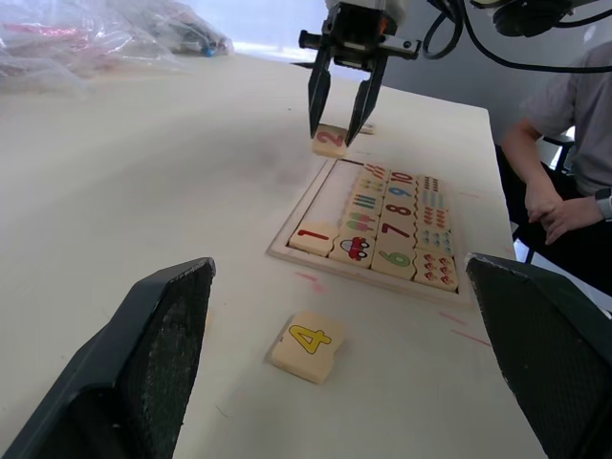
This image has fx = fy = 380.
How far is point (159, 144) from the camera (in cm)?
35.7
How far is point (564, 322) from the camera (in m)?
0.065
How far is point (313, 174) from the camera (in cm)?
35.2
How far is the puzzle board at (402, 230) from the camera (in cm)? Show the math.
Physical size ≈ 12.9 cm
Endpoints: (300, 201), (462, 247)
Size in pixels = √((462 - 300)² + (247 - 201)²) = 168 px
Depth = focal length × physical size / size in pixels = 380 × 12.9 / 168 = 29.2 cm
